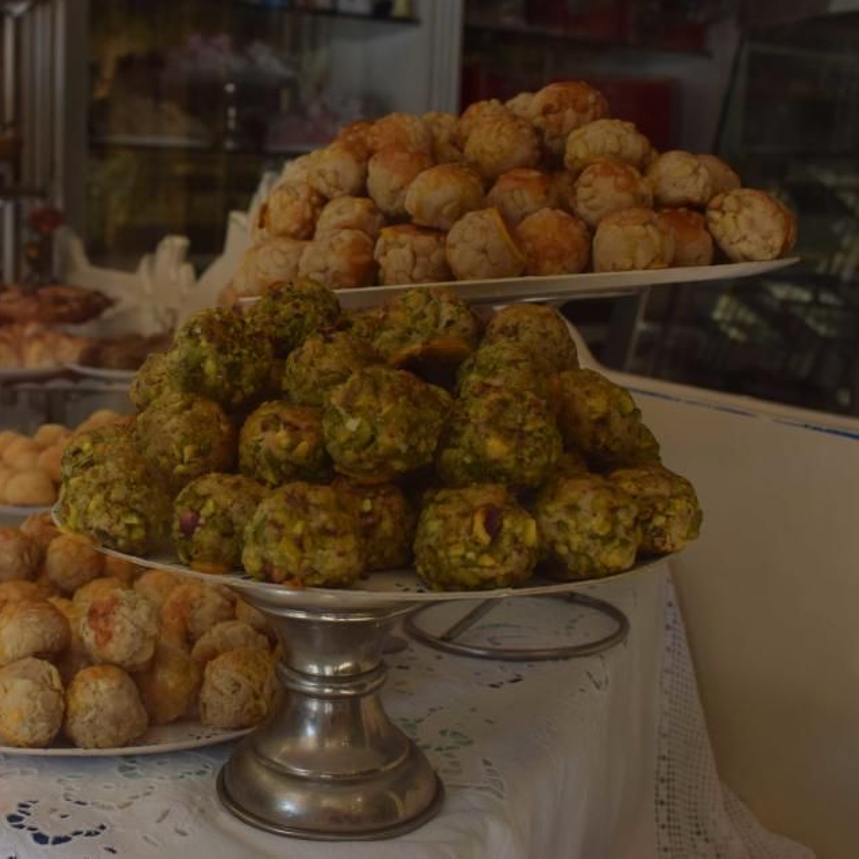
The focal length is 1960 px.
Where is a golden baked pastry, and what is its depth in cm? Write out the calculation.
Location: (24, 703)
Edges: (12, 662), (37, 746)
Span in the image = sqrt((37 - 12)^2 + (746 - 662)^2) = 88 px
Actual span: about 3.9 cm
Distance from the camera = focal length * actual span / span in the image = 1960 * 3.9 / 88 = 86.9 cm
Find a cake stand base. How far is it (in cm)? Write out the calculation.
Location: (331, 735)
Edges: (322, 608), (339, 838)
Span in the image = sqrt((339 - 322)^2 + (838 - 608)^2) = 231 px
Actual span: about 10.2 cm
Distance from the camera = focal length * actual span / span in the image = 1960 * 10.2 / 231 = 86.5 cm
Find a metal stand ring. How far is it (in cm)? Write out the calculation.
Location: (517, 653)
Edges: (406, 634), (627, 629)
Span in the image = sqrt((627 - 406)^2 + (634 - 629)^2) = 221 px
Actual span: about 12.2 cm
Distance from the camera = focal length * actual span / span in the image = 1960 * 12.2 / 221 = 108.2 cm
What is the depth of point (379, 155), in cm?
107.5
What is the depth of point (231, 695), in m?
0.919
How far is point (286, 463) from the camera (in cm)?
84.3
